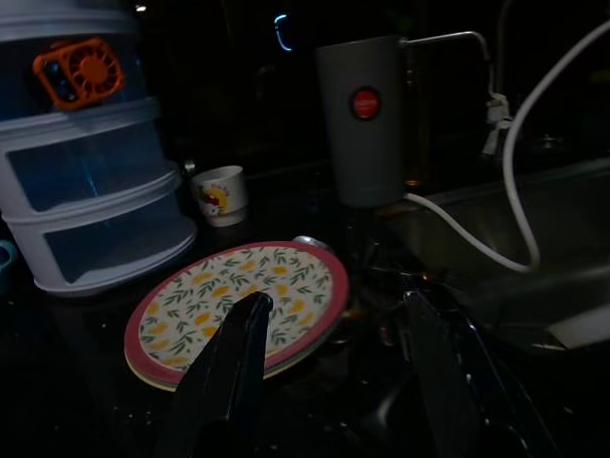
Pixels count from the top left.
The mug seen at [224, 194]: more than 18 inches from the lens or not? Yes
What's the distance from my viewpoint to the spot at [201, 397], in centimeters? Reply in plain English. Seen from the camera, the spot at [201, 397] lies at a depth of 7.1 centimeters.
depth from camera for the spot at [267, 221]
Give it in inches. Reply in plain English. The range from the camera to the spot at [267, 221] is 25.3 inches.
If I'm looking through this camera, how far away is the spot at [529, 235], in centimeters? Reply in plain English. The spot at [529, 235] appears at a camera distance of 50.9 centimeters.
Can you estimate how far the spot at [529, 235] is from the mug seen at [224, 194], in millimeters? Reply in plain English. In the real scene, the mug seen at [224, 194] and the spot at [529, 235] are separated by 435 millimeters, point to point.
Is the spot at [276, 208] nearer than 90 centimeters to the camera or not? Yes
